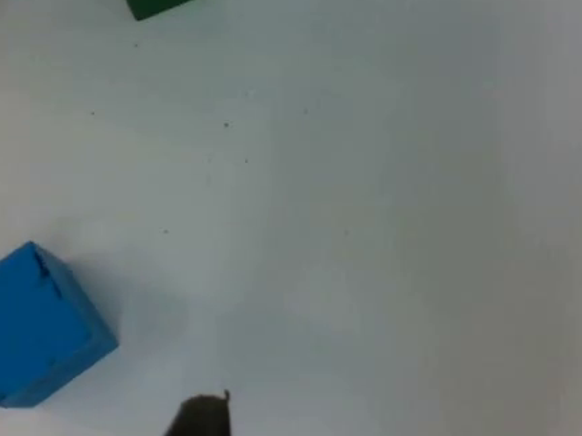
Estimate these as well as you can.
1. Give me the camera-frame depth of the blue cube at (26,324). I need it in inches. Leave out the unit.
13
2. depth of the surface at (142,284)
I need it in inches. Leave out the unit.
15
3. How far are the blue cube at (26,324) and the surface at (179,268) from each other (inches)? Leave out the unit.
3
